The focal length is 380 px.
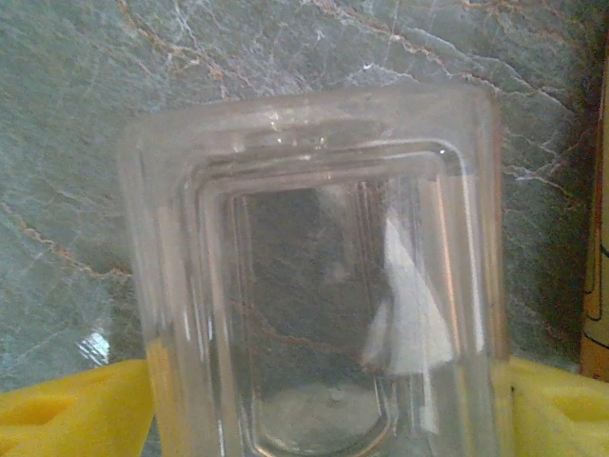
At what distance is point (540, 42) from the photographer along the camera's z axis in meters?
0.106

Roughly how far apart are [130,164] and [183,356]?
5.4 cm

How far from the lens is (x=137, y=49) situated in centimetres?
9.7

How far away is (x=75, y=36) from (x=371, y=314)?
109 millimetres

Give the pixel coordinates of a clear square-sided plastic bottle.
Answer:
[314, 276]

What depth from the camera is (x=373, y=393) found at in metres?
0.111

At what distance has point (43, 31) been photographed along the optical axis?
9.5cm

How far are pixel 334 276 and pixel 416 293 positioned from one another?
2.5 centimetres

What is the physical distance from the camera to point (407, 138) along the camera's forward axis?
0.103 meters

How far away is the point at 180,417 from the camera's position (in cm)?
10.3

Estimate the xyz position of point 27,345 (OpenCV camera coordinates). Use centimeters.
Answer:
(-7.5, 3.2, 10.2)

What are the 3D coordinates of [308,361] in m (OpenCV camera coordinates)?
(0.003, 0.038, 0.109)

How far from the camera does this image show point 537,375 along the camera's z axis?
0.238 feet

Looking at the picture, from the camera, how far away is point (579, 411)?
2.68 inches

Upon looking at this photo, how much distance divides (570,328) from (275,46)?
12.1 cm
